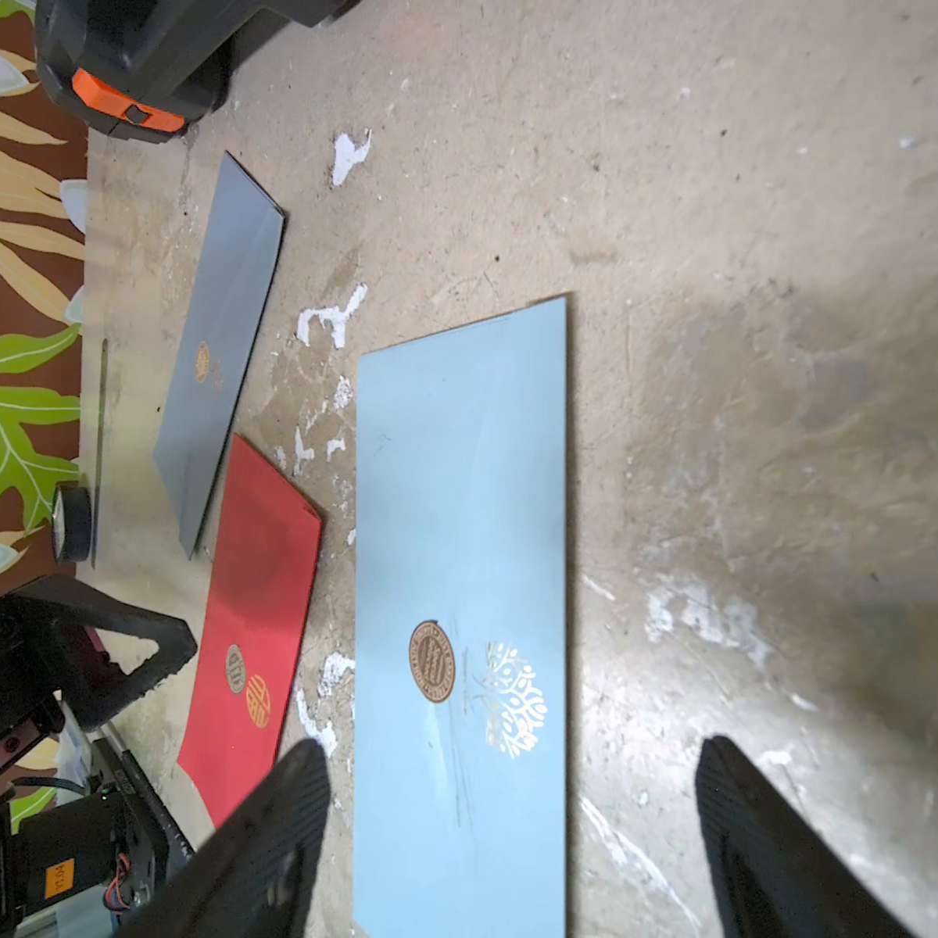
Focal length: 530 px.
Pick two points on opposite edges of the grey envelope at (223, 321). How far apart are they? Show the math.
True span ≈ 21.5 cm
Endpoints: (177, 515), (256, 183)
Span in the image = sqrt((256 - 177)^2 + (515 - 183)^2) = 341 px
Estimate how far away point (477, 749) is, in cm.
17.4
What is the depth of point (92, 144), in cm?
58.4
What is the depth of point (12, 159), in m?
0.595
